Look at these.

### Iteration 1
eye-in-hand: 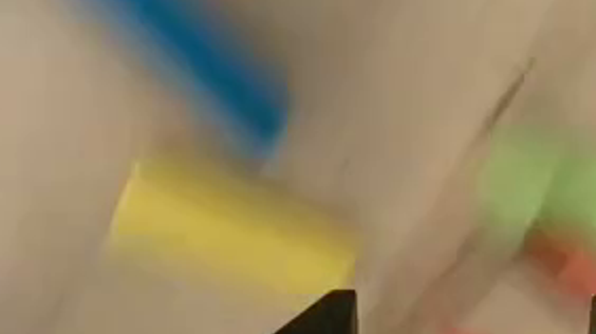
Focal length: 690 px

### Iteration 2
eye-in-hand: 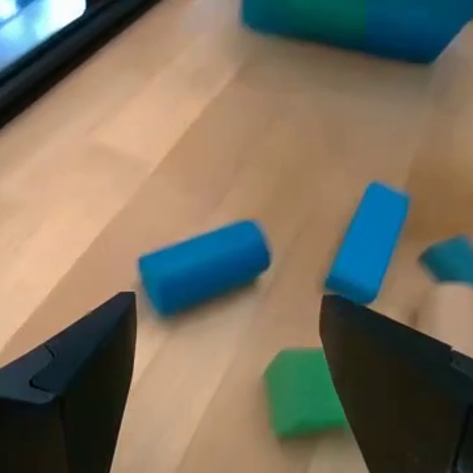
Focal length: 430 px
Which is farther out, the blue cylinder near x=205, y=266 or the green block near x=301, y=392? blue cylinder
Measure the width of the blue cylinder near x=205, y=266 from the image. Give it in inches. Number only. 1.2
